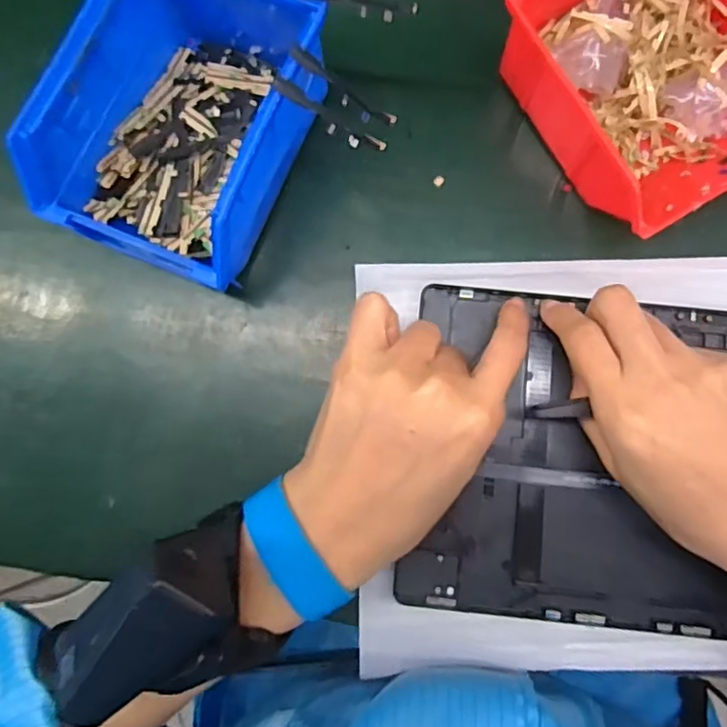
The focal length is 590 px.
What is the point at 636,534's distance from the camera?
0.296 metres

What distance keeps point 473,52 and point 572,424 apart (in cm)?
21.7

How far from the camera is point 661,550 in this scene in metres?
0.294

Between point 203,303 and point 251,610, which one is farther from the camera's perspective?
point 203,303

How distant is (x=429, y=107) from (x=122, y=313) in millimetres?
203

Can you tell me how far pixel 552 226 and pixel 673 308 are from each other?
0.247ft

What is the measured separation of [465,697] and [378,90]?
11.68 inches

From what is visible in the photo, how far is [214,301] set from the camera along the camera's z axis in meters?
0.322

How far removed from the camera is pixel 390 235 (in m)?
0.320

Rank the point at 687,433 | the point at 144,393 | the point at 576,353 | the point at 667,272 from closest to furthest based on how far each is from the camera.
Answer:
the point at 687,433
the point at 576,353
the point at 667,272
the point at 144,393

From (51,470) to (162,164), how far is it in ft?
0.548

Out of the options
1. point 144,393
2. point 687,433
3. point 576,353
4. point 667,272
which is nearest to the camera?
point 687,433

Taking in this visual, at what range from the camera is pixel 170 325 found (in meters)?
0.324

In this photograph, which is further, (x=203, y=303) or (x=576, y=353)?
(x=203, y=303)

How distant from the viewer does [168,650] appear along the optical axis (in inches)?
8.52

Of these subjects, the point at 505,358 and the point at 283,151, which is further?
the point at 283,151

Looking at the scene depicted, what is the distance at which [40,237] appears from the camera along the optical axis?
0.337m

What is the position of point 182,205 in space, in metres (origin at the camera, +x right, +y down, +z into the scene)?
(-0.091, -0.084, 0.301)

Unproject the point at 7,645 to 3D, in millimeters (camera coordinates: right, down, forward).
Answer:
(-141, 109, 269)

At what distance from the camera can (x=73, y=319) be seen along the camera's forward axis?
33.0 cm

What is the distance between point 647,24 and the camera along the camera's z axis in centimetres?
27.6

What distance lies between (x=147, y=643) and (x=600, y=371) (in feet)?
0.644

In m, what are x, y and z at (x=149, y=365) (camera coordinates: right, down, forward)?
(-0.111, -0.003, 0.324)
